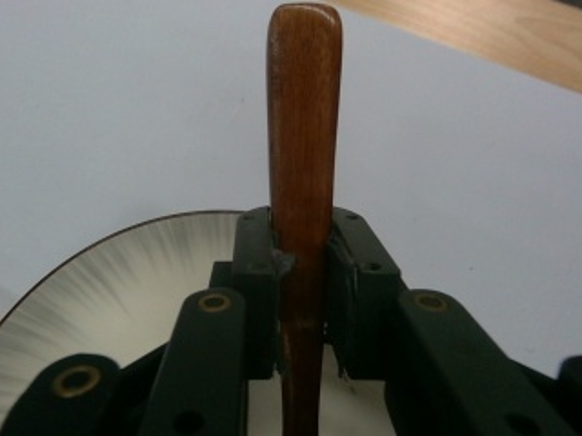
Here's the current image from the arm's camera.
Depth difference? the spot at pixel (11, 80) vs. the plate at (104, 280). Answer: 5.5 centimeters
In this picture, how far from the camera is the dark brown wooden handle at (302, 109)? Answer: 8.0 centimeters
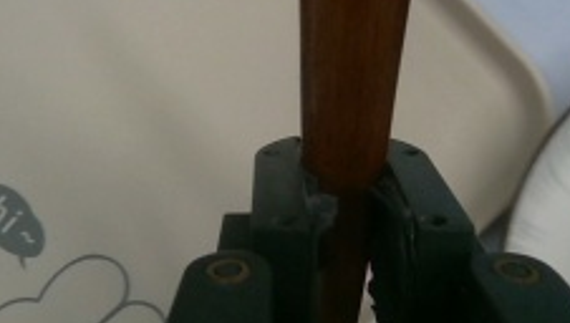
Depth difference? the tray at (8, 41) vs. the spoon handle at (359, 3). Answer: 13.6 centimeters
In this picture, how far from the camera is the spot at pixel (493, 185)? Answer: 20.0 centimeters
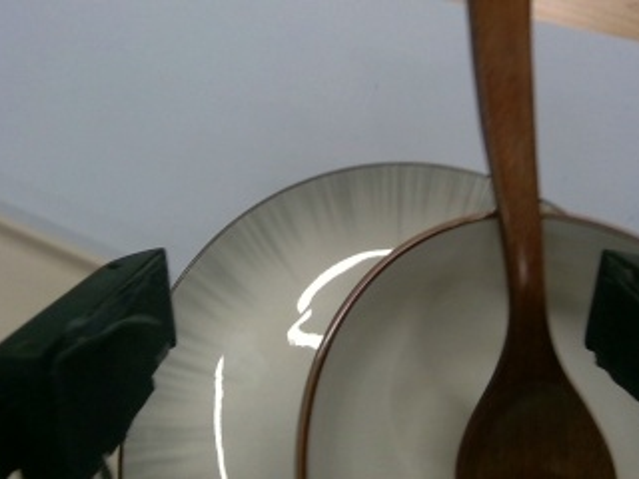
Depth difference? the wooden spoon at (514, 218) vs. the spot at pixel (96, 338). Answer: 4.0 centimeters
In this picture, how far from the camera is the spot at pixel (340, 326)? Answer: 10.2 centimeters
